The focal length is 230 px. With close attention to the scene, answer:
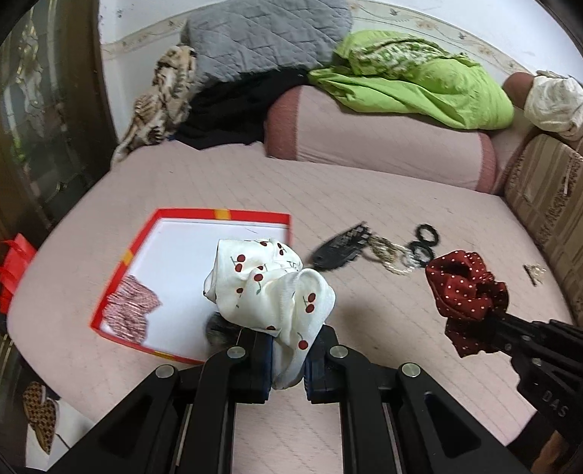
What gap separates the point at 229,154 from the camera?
636mm

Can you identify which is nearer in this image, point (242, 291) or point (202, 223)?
point (242, 291)

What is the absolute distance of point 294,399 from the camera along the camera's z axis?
0.206 metres

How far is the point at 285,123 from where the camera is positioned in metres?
0.621

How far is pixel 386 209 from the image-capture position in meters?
0.474

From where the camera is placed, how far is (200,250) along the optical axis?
1.172 feet

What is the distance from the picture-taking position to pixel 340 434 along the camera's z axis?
17.6cm

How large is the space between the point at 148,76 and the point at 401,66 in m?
1.046

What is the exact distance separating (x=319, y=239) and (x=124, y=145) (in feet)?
2.635

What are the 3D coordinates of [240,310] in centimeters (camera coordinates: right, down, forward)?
(-2.0, 2.9, 8.7)

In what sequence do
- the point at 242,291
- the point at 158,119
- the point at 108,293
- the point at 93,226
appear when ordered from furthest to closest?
1. the point at 158,119
2. the point at 93,226
3. the point at 108,293
4. the point at 242,291

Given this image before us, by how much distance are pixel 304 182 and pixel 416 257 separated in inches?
12.04

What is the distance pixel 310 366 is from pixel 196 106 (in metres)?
0.845

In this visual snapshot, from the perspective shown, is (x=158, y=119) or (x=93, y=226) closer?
(x=93, y=226)

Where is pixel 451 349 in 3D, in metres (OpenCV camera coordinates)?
(0.225, 0.154, 0.243)

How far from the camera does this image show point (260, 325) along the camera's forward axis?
0.277 ft

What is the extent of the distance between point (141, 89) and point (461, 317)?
1327mm

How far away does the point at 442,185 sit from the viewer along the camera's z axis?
23.17 inches

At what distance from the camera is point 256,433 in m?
0.175

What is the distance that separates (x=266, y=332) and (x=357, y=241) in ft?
0.955

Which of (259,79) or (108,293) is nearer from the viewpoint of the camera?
(108,293)

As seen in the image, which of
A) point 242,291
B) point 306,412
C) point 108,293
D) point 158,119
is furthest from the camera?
point 158,119

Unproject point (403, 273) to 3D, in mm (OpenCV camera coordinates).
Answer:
(183, 58, 347)
